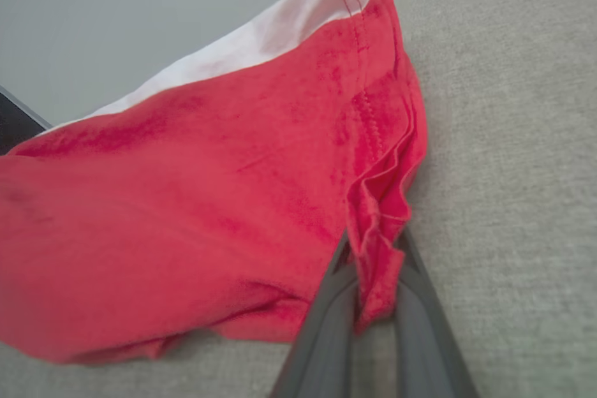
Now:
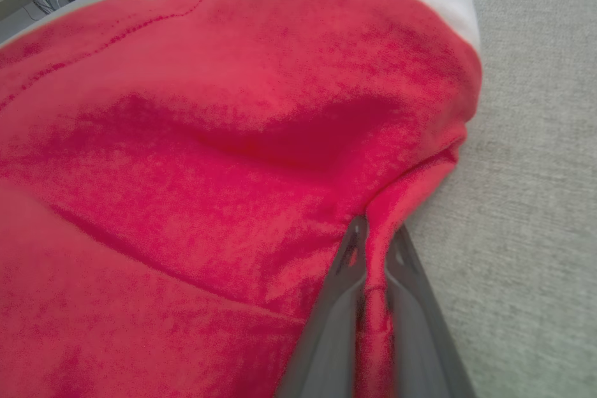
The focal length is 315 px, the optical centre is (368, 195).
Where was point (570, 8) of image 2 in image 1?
hidden
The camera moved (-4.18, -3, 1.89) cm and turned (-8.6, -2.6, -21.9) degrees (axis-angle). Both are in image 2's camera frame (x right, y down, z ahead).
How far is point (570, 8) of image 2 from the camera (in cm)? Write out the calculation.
Match in image 1: hidden, so can't triangulate
Depth by eye ≈ 16.7 cm
